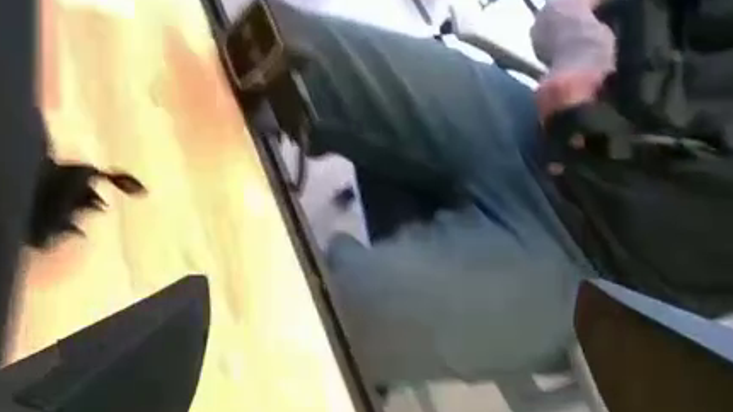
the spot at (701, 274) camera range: 21.5 inches
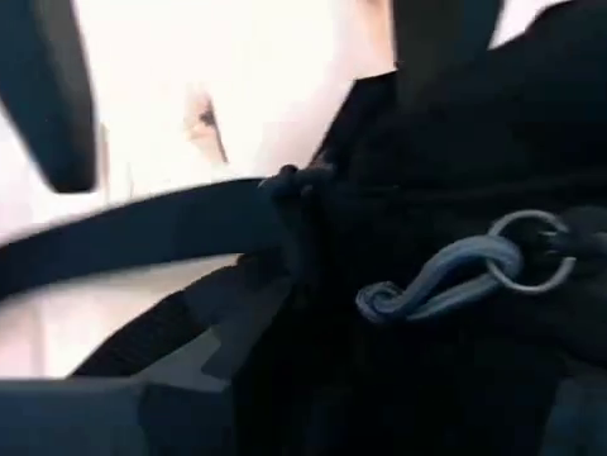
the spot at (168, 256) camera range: 5.9 inches
